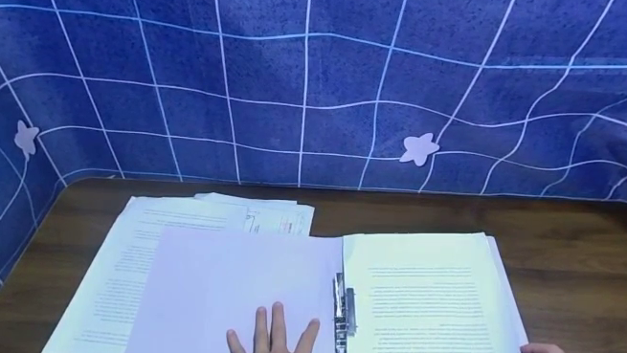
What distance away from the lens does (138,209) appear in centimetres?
74.4

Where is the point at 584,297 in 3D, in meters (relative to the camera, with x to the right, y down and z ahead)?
(0.373, 0.184, 0.648)

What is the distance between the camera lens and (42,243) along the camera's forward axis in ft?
2.279

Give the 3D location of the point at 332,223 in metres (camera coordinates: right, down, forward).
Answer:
(0.030, 0.082, 0.730)

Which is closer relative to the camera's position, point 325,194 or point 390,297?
point 390,297

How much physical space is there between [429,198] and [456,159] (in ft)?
0.334

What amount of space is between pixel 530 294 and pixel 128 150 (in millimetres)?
651

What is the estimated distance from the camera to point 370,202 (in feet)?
2.524

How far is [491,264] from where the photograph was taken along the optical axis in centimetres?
64.3

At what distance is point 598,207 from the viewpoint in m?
0.807

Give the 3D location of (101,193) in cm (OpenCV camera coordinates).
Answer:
(-36.6, 3.2, 77.5)

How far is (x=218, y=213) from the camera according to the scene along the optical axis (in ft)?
2.435

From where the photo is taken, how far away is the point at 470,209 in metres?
0.772

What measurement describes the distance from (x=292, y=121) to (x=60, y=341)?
0.434 metres

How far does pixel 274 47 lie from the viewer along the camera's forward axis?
528mm

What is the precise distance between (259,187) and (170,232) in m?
0.172

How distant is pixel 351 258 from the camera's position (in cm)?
66.1

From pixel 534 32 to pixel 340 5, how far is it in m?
0.209

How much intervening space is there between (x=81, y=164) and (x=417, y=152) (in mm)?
555

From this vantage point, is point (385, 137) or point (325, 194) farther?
point (325, 194)
